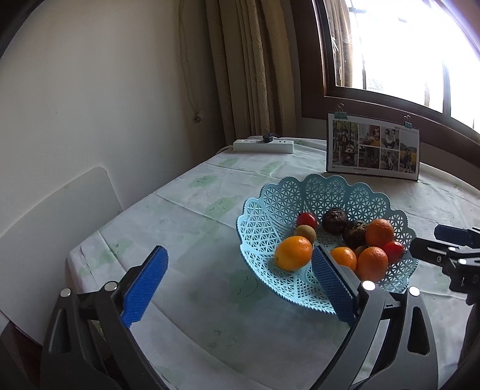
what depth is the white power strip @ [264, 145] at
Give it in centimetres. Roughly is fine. 53 cm
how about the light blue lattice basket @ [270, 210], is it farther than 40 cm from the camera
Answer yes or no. No
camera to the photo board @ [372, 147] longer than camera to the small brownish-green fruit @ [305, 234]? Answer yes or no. Yes
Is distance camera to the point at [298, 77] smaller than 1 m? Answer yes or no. Yes
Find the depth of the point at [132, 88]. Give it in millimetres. 509 mm
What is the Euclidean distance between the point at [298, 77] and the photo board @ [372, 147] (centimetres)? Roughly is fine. 59 cm
